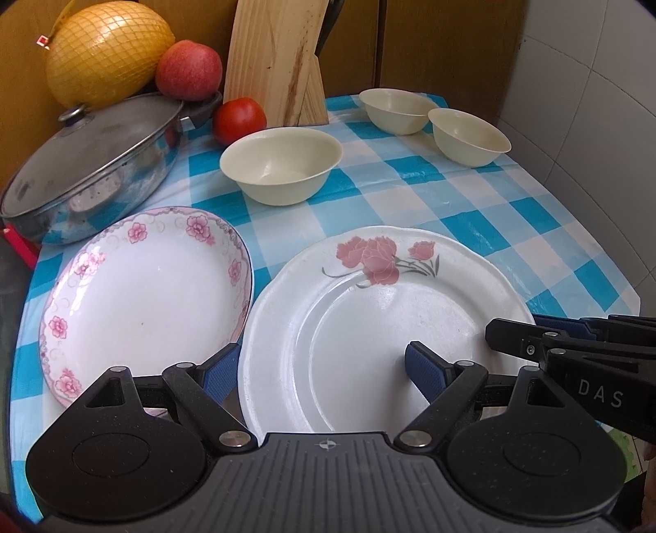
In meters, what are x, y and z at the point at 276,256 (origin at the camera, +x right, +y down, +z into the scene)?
(-0.041, -0.017, 0.247)

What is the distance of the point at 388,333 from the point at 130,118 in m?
0.318

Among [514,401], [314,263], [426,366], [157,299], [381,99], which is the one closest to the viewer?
[514,401]

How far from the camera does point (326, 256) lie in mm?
174

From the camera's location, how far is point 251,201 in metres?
0.289

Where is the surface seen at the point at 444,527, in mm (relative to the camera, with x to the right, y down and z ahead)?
(19, 41, 35)

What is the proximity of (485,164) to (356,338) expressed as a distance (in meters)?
0.316

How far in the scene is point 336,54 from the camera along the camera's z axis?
0.409 metres

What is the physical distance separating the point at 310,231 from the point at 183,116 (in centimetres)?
21.4

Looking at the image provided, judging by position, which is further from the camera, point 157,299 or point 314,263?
point 157,299

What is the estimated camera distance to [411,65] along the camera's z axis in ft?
1.490

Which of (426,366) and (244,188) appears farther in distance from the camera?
(244,188)

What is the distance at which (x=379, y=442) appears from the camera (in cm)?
6.1

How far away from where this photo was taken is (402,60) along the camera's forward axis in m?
0.440

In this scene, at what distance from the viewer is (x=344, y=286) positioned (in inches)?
6.77

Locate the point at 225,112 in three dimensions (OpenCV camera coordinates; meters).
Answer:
(-0.123, -0.199, 0.318)

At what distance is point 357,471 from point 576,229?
1.301ft

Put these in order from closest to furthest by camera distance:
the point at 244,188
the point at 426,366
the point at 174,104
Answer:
the point at 426,366
the point at 244,188
the point at 174,104

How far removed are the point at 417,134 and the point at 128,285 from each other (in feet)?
1.330

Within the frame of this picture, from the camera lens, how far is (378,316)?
6.54 inches

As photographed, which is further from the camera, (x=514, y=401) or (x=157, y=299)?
(x=157, y=299)

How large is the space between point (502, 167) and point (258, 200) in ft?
1.087

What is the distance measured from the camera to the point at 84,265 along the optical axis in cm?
20.3
